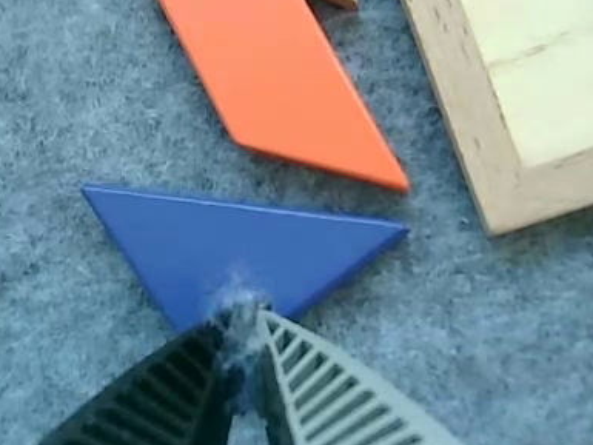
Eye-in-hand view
<question>How far is the square wooden tray located at (450,50) from where the picture was taken? [cm] Number only.</question>
<answer>13.0</answer>
<question>How far is the orange parallelogram located at (270,66) from where the picture was taken? [cm] Number only.</question>
<answer>13.5</answer>
<question>How far is the dark blue triangle located at (247,253) from where the picture was taken? [cm] Number only.</question>
<answer>13.2</answer>
<question>How far is pixel (77,281) from where the picture was taken? [cm] Number only.</question>
<answer>14.8</answer>
<question>How far is pixel (344,268) from where the picture was taken? [cm] Number only.</question>
<answer>13.0</answer>
<question>How far is pixel (515,45) from where the picture was taken? [cm] Number only.</question>
<answer>13.3</answer>
